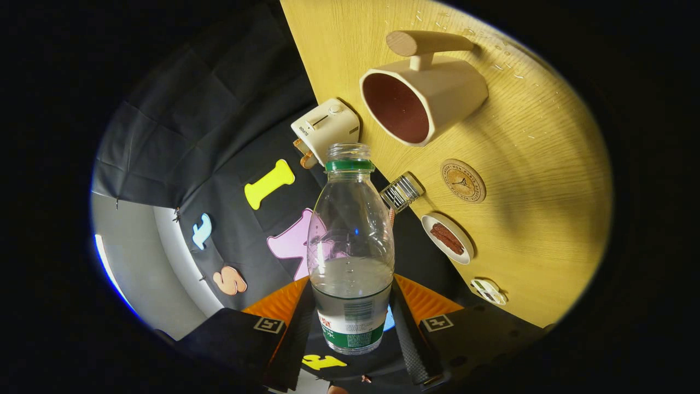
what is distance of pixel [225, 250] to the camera about 80.7 cm
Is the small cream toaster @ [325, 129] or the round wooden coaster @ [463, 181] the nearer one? the round wooden coaster
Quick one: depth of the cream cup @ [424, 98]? about 8.7 cm
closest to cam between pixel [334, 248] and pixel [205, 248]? pixel [334, 248]
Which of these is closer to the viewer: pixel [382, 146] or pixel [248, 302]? pixel [382, 146]
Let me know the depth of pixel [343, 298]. about 9.7 cm
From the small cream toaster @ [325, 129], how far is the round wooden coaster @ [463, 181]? about 33.3 cm
